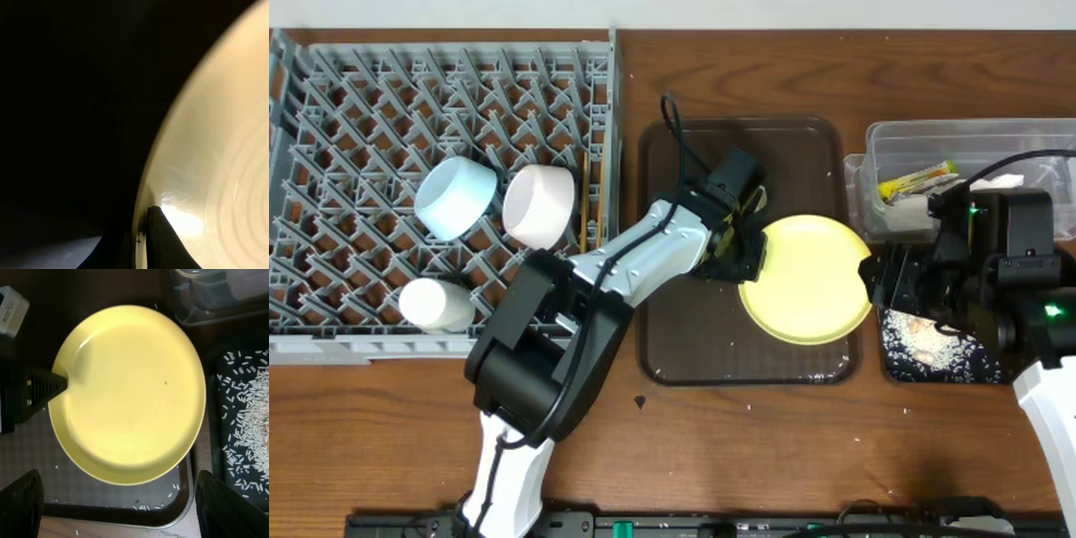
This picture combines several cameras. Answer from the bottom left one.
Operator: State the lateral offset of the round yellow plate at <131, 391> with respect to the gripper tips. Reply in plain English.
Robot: It's 0.015 m right.
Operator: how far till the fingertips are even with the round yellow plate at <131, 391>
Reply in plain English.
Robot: Approximately 0.180 m.
